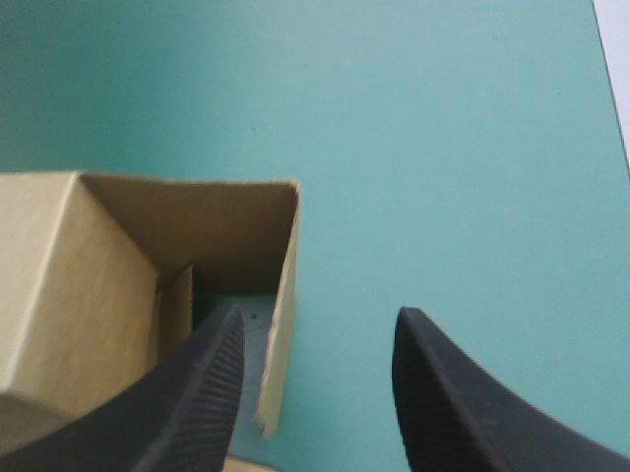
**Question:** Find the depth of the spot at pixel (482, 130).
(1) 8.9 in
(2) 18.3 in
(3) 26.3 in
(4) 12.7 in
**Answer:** (2) 18.3 in

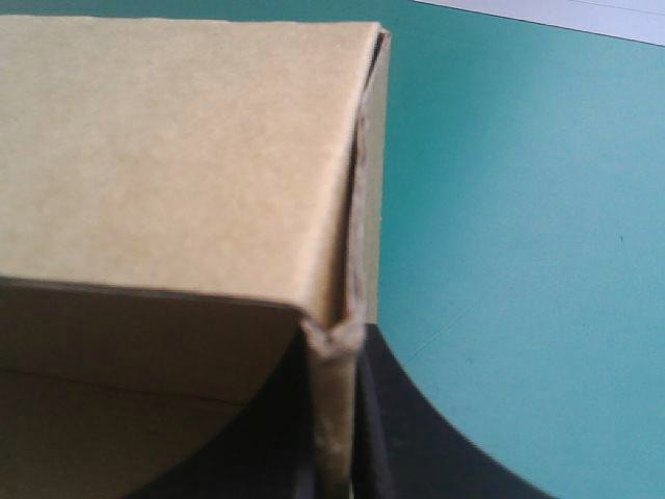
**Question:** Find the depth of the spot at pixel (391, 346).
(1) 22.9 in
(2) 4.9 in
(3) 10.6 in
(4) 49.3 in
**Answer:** (3) 10.6 in

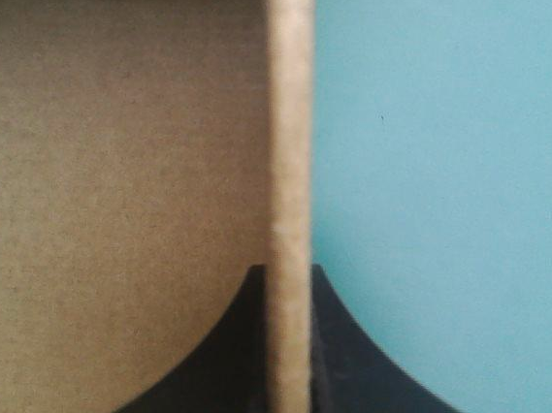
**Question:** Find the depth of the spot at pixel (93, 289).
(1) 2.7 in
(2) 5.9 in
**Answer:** (2) 5.9 in

